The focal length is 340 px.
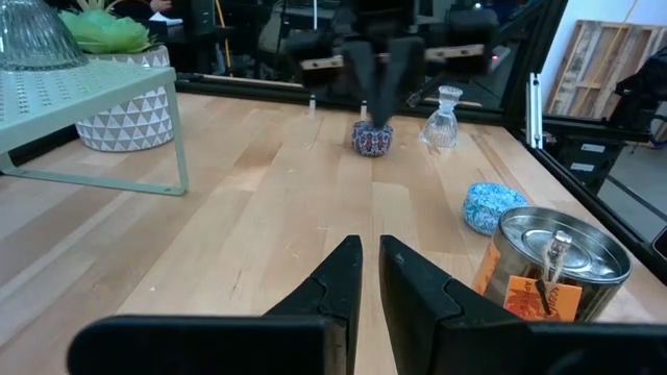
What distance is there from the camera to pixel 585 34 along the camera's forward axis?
3.286 meters

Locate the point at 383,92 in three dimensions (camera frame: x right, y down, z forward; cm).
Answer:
(4.1, -8.8, 30.0)

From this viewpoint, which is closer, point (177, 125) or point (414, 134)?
point (177, 125)

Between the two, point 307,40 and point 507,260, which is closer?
point 507,260

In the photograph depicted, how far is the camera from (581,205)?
17.89 inches

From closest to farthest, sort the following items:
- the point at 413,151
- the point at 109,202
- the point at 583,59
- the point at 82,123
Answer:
the point at 109,202 → the point at 82,123 → the point at 413,151 → the point at 583,59

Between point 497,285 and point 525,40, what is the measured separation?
1.983 feet

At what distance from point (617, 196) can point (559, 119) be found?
2.457m

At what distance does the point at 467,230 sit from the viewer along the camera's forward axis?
1.247 feet

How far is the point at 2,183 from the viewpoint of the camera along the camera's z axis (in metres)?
0.382

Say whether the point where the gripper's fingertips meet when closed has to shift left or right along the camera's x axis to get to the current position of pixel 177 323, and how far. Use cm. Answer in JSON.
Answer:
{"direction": "left", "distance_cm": 2.7}

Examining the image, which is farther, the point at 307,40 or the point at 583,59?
the point at 583,59

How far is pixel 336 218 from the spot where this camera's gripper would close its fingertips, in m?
0.269

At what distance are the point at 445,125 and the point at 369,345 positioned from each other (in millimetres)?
324

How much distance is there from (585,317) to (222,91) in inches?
29.38

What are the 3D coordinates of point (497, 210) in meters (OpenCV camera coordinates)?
(0.169, 0.021, 0.353)

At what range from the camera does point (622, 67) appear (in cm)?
329.5

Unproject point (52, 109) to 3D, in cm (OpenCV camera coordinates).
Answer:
(-17.7, -5.1, 20.8)

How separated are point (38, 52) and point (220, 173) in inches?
8.32

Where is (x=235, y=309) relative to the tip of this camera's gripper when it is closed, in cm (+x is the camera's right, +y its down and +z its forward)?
(-8.9, 7.3, 15.1)

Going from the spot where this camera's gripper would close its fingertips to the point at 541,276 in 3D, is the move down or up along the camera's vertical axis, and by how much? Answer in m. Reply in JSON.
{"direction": "down", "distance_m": 0.033}

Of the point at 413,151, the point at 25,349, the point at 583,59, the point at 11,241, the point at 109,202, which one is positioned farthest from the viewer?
the point at 583,59

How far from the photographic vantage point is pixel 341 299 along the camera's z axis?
0.064 meters

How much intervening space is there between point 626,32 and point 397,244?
4.430 m

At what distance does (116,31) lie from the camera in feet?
1.366

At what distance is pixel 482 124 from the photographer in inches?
28.78

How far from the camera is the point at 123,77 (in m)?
0.287
